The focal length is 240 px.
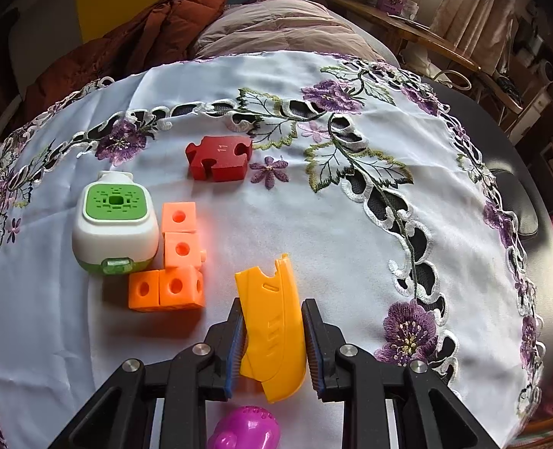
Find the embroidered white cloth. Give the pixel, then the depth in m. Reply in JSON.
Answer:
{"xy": [314, 225], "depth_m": 0.150}

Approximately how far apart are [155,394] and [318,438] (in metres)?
0.10

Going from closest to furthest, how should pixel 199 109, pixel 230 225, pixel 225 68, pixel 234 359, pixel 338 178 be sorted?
pixel 234 359
pixel 230 225
pixel 338 178
pixel 199 109
pixel 225 68

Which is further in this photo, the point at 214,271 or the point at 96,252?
the point at 214,271

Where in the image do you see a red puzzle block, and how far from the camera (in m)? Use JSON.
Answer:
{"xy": [220, 158], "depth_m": 0.152}

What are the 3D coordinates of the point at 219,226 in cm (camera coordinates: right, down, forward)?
(-3.6, 0.1, 14.4)

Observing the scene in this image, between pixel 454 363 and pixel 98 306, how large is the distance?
0.24 meters

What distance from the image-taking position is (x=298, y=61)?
0.25m

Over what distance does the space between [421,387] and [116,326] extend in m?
0.15

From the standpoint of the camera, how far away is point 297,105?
202 mm

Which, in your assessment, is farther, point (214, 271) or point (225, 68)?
point (225, 68)

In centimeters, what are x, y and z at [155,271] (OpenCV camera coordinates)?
(-6.3, 2.4, 10.9)

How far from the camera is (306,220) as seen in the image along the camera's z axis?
15.1 centimetres

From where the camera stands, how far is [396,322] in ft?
0.40

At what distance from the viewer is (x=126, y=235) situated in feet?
0.31

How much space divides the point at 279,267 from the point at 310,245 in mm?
38

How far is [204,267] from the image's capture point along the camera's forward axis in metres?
0.13

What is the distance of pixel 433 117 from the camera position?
0.754 feet

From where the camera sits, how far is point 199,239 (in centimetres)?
14.0
